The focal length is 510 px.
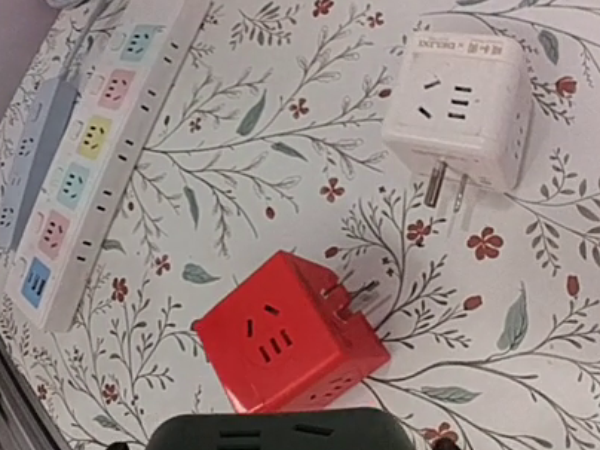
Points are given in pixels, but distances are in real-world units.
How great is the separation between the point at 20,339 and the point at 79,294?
0.106 metres

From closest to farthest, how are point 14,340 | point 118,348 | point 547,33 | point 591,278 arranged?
point 591,278 → point 547,33 → point 118,348 → point 14,340

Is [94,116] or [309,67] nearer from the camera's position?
[309,67]

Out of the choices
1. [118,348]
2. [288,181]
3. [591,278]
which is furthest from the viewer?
[118,348]

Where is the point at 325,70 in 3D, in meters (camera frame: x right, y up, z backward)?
(0.017, 0.098, -0.312)

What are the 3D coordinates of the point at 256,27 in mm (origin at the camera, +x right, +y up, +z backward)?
(-32, 146, -354)

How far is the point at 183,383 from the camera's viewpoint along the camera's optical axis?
306 millimetres

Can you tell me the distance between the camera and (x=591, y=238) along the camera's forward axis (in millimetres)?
211

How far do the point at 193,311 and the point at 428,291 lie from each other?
150 mm

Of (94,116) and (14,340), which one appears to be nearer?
(94,116)

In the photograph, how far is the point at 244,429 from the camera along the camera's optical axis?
3.87 inches

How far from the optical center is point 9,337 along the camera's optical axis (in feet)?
1.376

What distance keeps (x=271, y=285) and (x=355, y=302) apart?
61mm

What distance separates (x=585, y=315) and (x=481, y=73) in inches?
4.64

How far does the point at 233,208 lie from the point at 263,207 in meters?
0.023

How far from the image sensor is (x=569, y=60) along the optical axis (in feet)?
0.769

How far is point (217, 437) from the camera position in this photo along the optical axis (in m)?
0.094

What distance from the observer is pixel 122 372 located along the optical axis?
0.335 m

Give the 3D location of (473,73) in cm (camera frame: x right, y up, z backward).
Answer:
(7.4, 6.3, -20.0)

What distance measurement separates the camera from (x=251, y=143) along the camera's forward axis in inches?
12.88

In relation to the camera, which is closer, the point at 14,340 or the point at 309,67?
the point at 309,67

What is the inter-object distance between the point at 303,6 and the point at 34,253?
0.286 meters

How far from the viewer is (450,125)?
200mm
